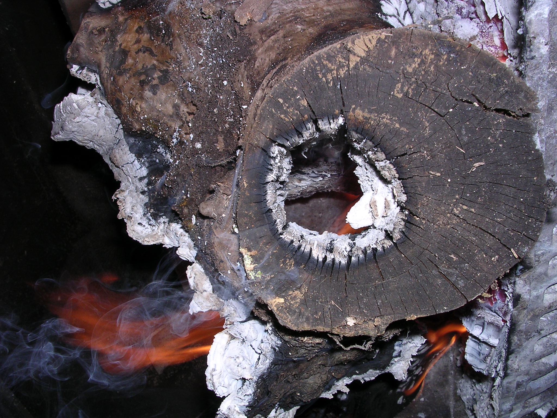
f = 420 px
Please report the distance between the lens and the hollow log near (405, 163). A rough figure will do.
29 cm or so.
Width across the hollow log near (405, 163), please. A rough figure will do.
It's about 23 cm across.
